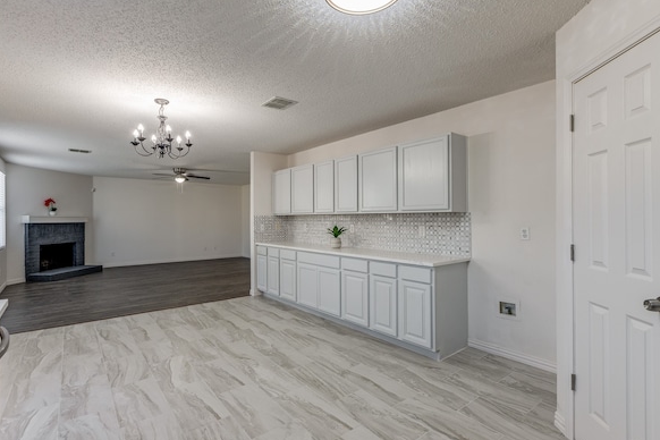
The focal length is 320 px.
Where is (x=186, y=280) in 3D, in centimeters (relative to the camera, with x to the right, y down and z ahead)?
(-310, 131, 692)

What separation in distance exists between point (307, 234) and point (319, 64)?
3344 mm

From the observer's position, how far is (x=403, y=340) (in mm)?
3291

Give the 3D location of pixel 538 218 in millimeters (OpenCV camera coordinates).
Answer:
(1833, -16, 2888)

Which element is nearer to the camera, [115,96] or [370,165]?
[115,96]

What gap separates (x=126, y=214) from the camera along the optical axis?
896 cm

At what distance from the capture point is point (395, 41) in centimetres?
217

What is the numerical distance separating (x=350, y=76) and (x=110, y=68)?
6.20 feet

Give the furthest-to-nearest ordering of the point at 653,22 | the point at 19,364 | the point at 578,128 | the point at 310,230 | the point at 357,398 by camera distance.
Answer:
the point at 310,230, the point at 19,364, the point at 357,398, the point at 578,128, the point at 653,22

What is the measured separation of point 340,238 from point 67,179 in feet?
24.0

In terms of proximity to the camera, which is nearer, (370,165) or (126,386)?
(126,386)

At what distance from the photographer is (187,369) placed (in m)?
2.87

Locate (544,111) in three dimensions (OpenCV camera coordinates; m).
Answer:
(1.87, -0.94, 2.84)

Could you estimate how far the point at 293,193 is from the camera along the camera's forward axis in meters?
5.23

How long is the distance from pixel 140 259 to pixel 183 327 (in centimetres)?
640

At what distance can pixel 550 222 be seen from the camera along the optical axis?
2819 millimetres

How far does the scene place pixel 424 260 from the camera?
3173 millimetres

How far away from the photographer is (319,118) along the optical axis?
3831 mm

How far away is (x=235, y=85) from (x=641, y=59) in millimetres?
2688

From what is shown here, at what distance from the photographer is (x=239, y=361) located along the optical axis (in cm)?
303

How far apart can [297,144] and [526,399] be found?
4.19 m

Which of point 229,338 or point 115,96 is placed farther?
point 229,338

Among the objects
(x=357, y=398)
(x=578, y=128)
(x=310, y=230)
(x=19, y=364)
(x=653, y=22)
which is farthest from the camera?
(x=310, y=230)
